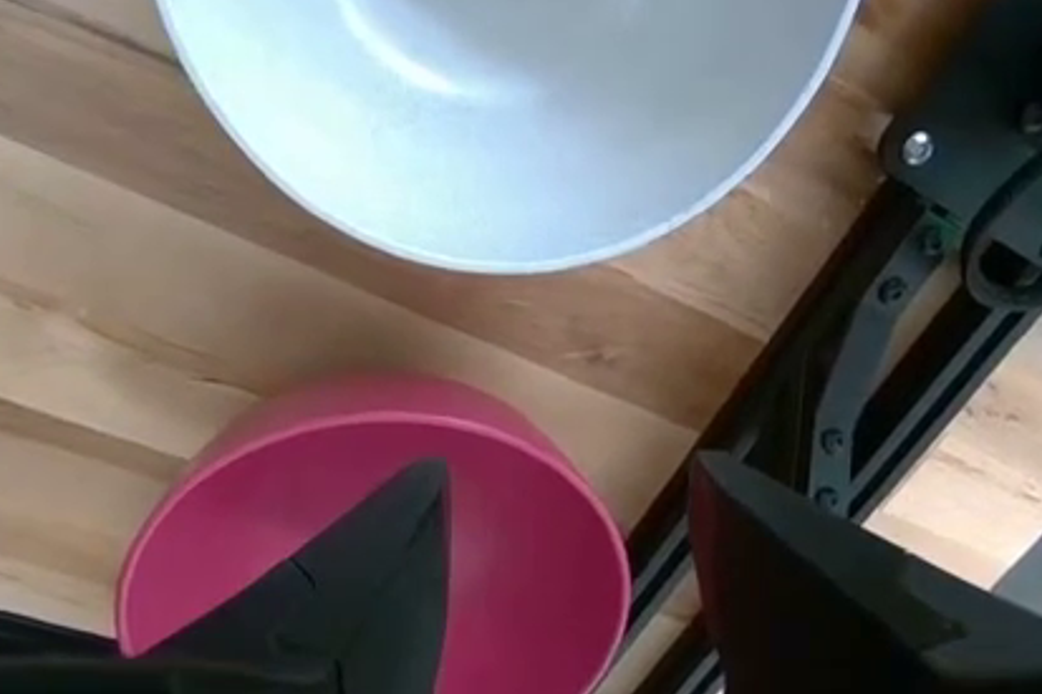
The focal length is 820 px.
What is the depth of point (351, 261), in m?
0.270
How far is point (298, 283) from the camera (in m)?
0.271
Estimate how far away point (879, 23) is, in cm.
25.8
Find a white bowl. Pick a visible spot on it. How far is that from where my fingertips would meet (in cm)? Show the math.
Where the fingertips would meet: pixel (579, 485), depth ≈ 10.9 cm
White bowl: pixel (505, 69), depth ≈ 24.6 cm
Forward = object depth - fingertip depth = 24.6 - 10.9 = 13.7 cm
Right of the fingertips ≈ -0.9 cm
Down from the fingertips ≈ -10.2 cm
Straight-line distance = √(forward² + right² + down²) = √(13.7² + (-0.9)² + (-10.2)²) = 17.1 cm
